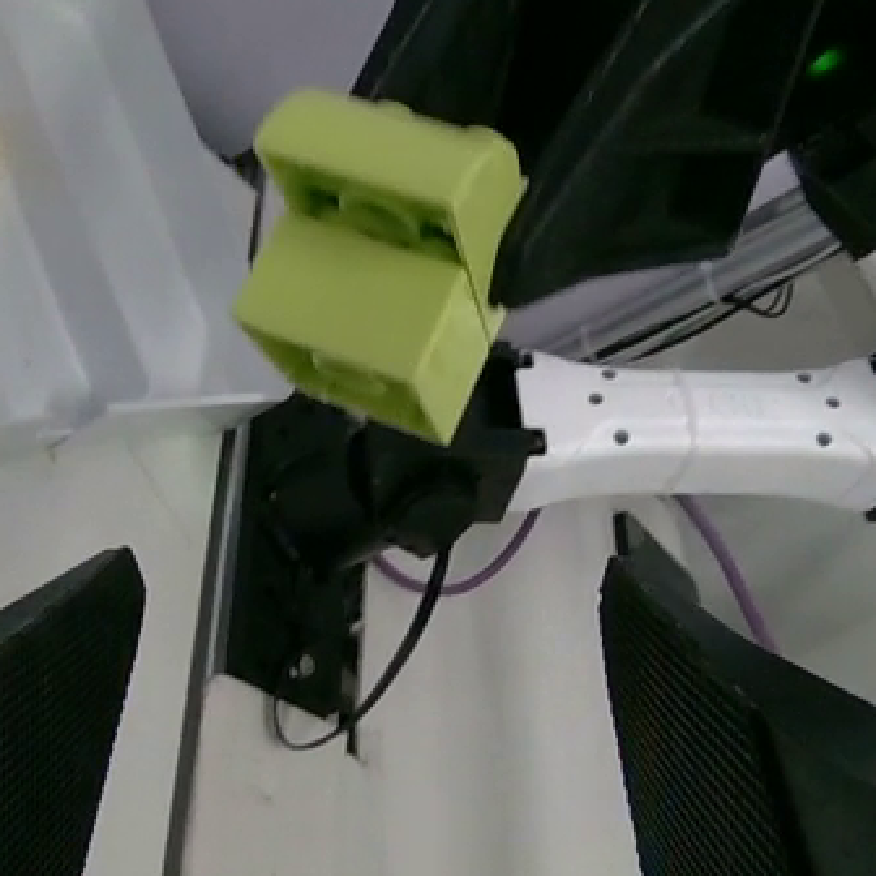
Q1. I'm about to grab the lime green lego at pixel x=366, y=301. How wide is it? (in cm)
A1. roughly 3.5 cm

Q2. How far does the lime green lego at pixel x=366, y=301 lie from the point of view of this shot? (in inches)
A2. roughly 5.9 in

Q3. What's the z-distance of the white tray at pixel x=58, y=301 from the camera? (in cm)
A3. roughly 47.3 cm

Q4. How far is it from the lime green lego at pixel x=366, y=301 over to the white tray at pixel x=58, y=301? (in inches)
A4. roughly 14.2 in

